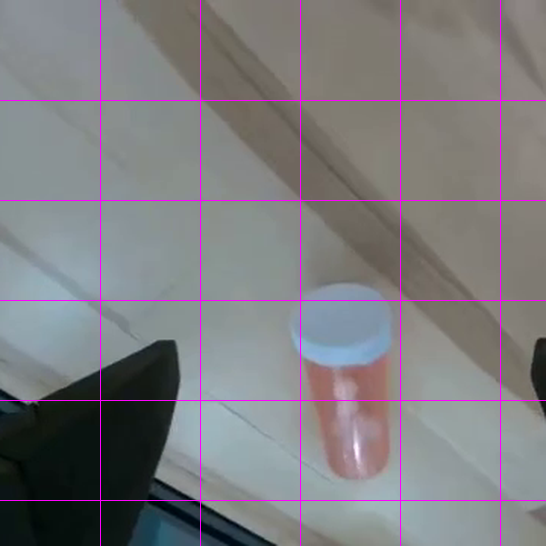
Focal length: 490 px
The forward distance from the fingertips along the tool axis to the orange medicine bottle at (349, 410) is 2 centimetres.
